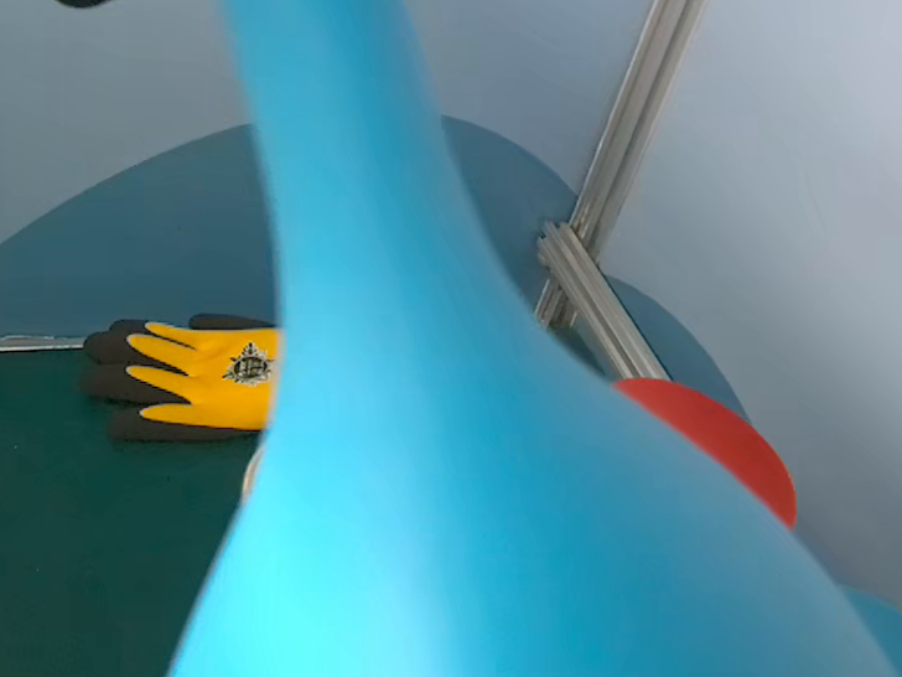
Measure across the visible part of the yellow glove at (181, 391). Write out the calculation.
Real span ≈ 8.9 cm
Edge pixels: (181, 327), (181, 440)
Span in pixels = 440 − 327 = 113 px
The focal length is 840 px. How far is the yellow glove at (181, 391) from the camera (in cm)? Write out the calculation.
Distance = focal length × real span ÷ span in pixels = 840 × 8.9 ÷ 113 = 66.2 cm
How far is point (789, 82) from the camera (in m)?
0.692
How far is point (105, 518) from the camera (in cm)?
56.8
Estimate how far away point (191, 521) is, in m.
0.587
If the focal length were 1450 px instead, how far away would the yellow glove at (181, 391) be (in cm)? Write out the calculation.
Distance = focal length × real span ÷ span in pixels = 1450 × 8.9 ÷ 113 = 114.2 cm
